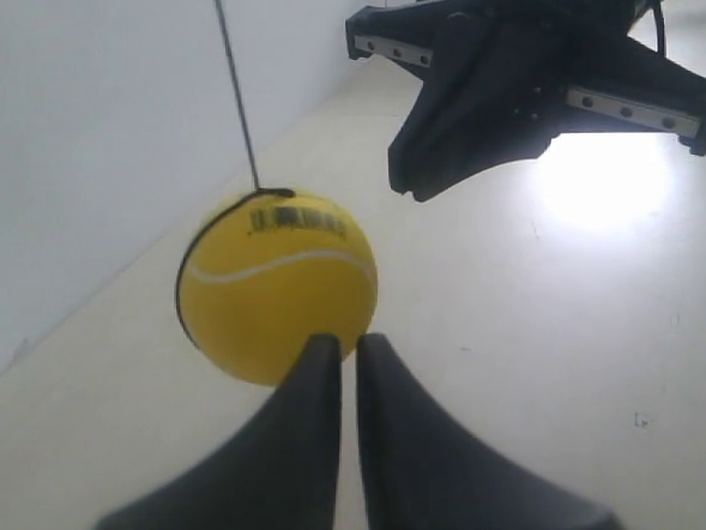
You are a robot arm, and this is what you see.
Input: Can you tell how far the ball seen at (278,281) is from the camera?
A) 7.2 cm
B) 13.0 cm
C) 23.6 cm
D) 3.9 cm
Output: B
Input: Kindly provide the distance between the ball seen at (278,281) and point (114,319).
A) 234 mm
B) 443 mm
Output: B
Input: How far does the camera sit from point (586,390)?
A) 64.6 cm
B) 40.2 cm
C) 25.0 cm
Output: B
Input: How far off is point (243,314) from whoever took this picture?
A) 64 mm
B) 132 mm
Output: B
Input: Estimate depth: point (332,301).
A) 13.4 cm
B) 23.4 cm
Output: A
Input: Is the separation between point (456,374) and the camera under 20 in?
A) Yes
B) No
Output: A
